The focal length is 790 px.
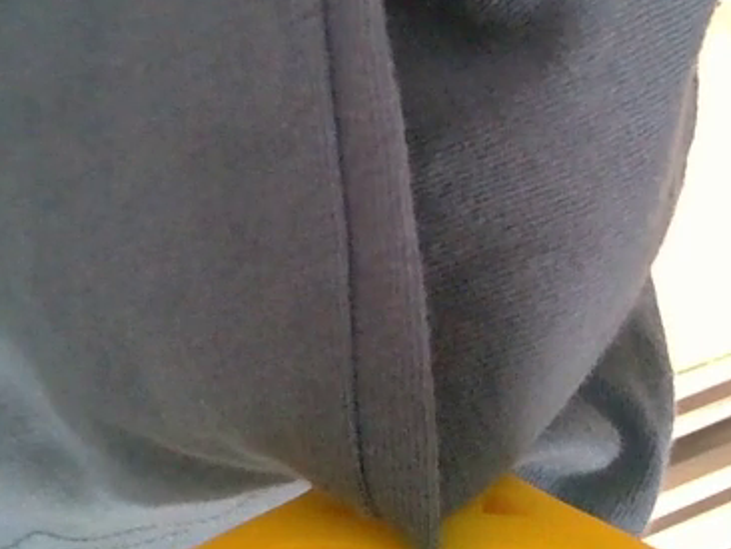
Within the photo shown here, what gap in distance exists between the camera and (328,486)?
0.08 meters

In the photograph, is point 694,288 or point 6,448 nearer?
point 6,448

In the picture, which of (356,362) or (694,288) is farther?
(694,288)

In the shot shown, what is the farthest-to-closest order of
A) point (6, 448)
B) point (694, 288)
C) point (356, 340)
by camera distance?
point (694, 288) → point (6, 448) → point (356, 340)

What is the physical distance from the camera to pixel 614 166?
85 millimetres

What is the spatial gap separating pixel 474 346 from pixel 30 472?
0.14 metres

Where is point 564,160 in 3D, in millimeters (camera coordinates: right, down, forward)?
(21, -12, 82)

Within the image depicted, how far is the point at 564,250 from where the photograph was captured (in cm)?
8.3

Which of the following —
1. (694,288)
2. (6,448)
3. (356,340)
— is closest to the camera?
(356,340)

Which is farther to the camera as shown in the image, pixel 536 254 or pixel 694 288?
pixel 694 288

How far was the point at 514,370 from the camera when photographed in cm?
8.2

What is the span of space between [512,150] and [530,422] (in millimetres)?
29

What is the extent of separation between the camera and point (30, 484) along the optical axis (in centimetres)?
18.9

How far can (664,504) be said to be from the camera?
0.27m

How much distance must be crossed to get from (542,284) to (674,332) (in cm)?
17.3

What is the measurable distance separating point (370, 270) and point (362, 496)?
2.2 cm

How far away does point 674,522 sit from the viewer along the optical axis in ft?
0.88

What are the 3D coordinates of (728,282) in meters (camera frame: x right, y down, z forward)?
(0.111, 0.003, 0.234)

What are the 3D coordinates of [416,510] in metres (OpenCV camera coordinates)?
(0.005, 0.023, 0.077)

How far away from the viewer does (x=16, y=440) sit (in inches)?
7.21

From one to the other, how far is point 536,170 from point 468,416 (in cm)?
2.7

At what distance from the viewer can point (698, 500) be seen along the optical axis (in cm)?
26.8

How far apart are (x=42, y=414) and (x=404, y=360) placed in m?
0.13
